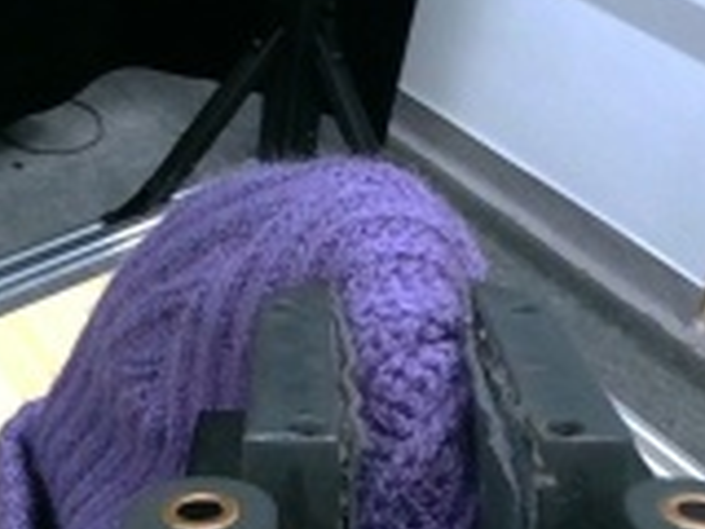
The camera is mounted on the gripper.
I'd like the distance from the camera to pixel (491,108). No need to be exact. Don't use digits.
One hundred seventy-seven centimetres.
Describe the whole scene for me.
Two dark gripper jaws have a folded piece of purple knitted fabric between them. Behind it are a pale wooden-looking surface with a metal edge, black stand legs on a grey floor, and a light-coloured wall on the right.
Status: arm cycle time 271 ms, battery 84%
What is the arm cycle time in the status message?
The arm cycle time is 271 ms.
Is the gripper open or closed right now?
The gripper is partly closed, with fabric held between its two jaws.
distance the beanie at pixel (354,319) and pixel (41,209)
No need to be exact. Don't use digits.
One hundred sixty-four centimetres.
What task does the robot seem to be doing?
Picking up a knitted item
